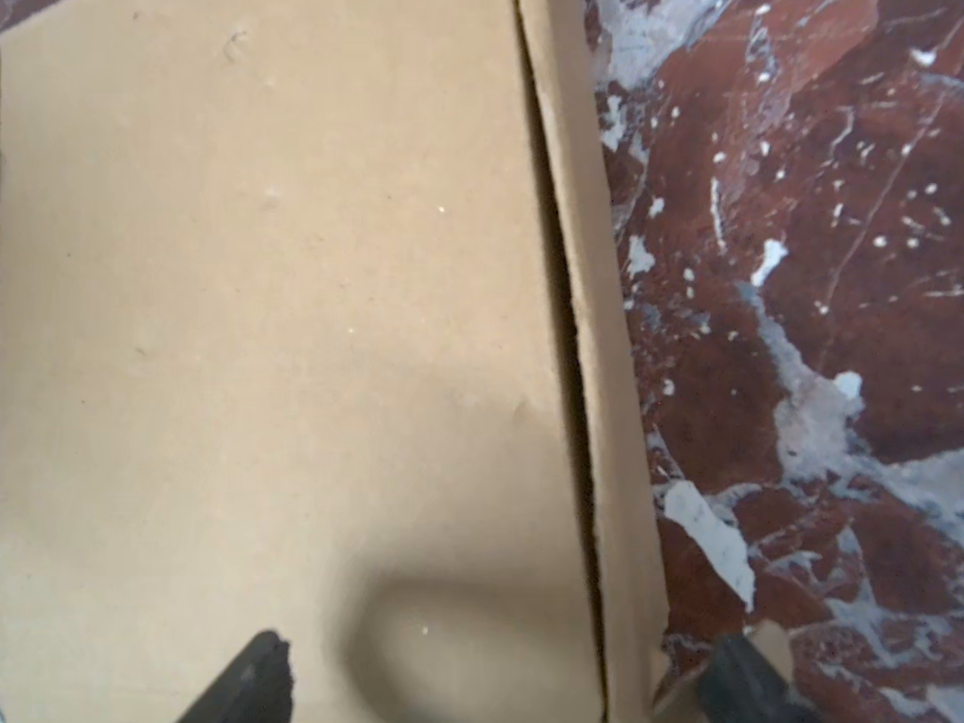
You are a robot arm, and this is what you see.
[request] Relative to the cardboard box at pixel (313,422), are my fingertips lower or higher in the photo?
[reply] Lower
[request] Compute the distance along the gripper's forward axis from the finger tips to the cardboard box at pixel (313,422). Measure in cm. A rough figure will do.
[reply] Approximately 3 centimetres
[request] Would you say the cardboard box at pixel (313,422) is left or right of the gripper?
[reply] Left
